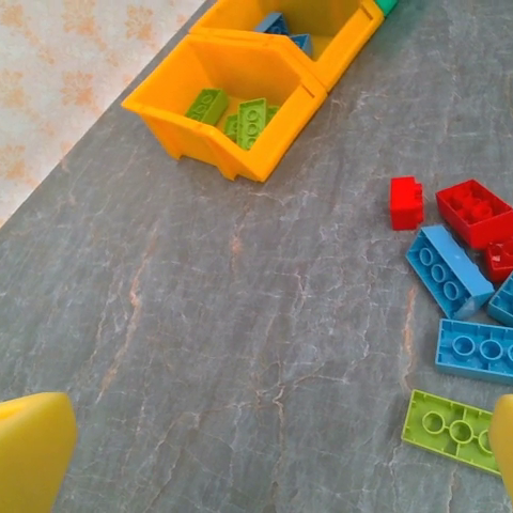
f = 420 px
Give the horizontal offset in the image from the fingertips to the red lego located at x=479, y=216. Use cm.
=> right 13.8
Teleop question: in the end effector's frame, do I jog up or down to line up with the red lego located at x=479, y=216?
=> down
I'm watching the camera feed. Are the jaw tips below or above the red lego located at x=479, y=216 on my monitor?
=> below
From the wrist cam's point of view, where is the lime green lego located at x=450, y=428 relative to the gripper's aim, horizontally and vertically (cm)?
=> right 10.1, then down 12.8
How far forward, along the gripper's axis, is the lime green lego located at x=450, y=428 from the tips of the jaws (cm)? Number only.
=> 11.2
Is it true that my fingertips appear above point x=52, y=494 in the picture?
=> yes
